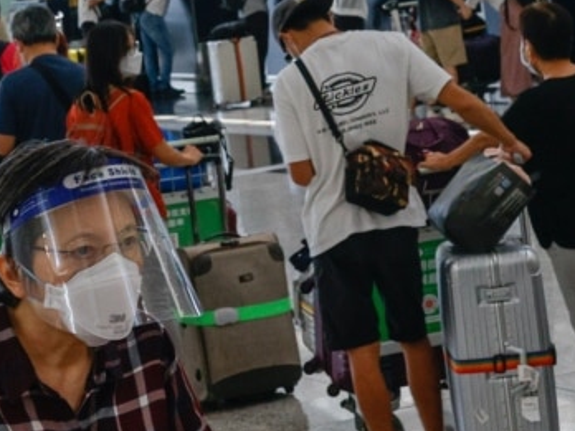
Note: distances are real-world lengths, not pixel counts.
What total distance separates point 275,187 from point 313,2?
8.74 meters

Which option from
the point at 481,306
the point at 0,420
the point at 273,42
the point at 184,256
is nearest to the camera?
the point at 0,420

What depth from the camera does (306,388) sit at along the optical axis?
859cm

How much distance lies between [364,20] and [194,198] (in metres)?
10.7

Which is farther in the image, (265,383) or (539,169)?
(265,383)

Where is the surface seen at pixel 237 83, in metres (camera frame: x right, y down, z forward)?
(-0.57, -1.48, 21.51)

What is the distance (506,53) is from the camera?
1593cm

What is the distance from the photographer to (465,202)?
6298mm

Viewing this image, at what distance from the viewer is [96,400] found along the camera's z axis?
8.39 feet

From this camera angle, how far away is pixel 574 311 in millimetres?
6927

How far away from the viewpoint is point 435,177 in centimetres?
760

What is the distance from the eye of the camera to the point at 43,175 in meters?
2.50

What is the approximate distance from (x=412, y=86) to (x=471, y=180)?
0.38m

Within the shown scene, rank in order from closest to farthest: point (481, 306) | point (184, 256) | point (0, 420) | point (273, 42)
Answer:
point (0, 420) < point (481, 306) < point (184, 256) < point (273, 42)

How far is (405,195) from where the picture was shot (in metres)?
6.30

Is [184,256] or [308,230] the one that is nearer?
[308,230]

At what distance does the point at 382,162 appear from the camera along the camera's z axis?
20.5 feet

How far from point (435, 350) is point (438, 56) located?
10.5 meters

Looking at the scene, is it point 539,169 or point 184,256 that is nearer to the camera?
point 539,169

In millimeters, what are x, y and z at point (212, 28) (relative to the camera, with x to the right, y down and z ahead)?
(-933, -2313, 23766)

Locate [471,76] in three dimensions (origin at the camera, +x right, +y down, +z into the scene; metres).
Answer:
(1.79, -1.35, 18.70)

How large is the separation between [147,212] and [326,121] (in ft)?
12.3

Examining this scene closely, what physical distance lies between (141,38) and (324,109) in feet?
58.2
